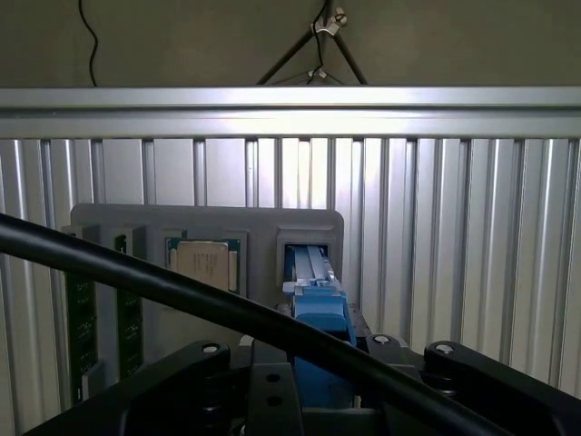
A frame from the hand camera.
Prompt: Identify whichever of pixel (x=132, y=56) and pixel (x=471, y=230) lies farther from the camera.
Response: pixel (x=132, y=56)

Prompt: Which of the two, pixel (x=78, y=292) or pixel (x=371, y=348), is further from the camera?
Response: pixel (x=78, y=292)

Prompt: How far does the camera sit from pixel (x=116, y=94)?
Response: 265mm

